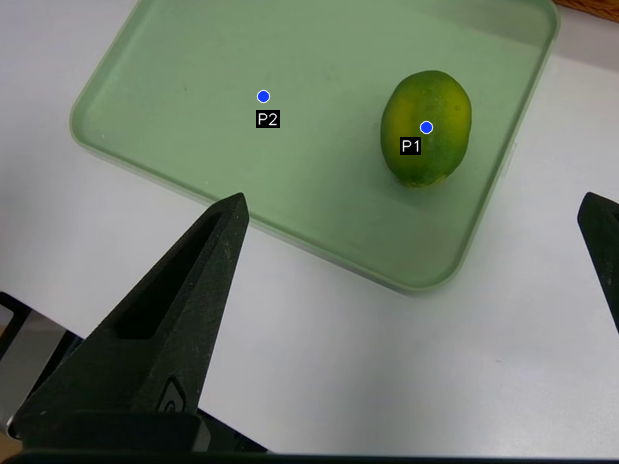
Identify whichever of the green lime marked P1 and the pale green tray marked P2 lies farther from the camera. the pale green tray
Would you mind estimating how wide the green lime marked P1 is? 0.061 m
